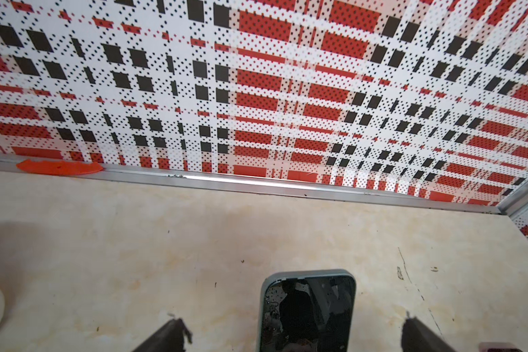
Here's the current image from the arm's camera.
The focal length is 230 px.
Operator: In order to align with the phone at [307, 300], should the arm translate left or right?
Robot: Right
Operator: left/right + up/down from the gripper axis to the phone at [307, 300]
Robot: Right by 0.4 inches, down by 1.5 inches
